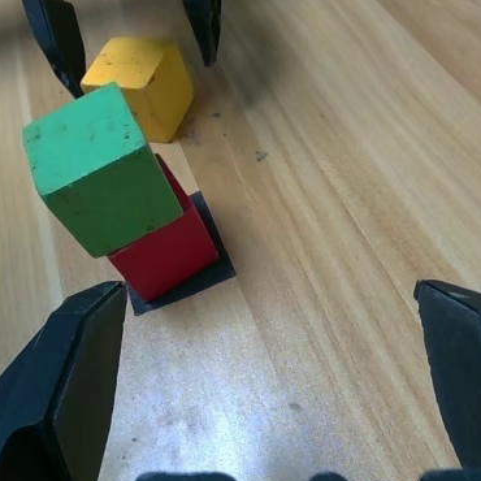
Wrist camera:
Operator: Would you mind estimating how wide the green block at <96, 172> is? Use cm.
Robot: The estimated width of the green block at <96, 172> is 4.1 cm.
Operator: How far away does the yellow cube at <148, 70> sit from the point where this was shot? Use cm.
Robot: Along the camera's viewing axis, the yellow cube at <148, 70> is 26.1 cm out.
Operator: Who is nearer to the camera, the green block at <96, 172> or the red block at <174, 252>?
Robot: For the green block at <96, 172> versus the red block at <174, 252>, closer to the camera is the green block.
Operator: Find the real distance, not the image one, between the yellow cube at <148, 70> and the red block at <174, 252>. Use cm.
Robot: Taking depth into account, the yellow cube at <148, 70> and the red block at <174, 252> are 10.5 cm apart.
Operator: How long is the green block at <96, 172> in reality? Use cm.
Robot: The length of the green block at <96, 172> is about 5.7 cm.
